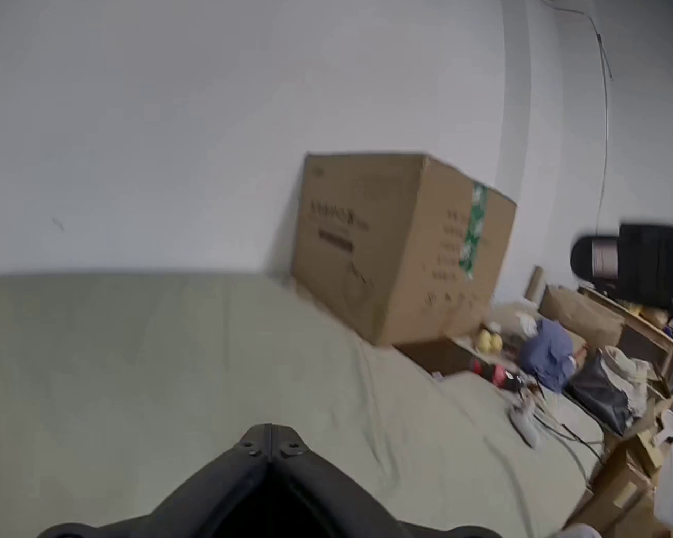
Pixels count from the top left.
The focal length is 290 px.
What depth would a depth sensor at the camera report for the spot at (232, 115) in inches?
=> ~36.7 inches
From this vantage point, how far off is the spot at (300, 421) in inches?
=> ~17.3 inches
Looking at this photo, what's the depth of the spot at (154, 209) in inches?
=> ~34.7 inches
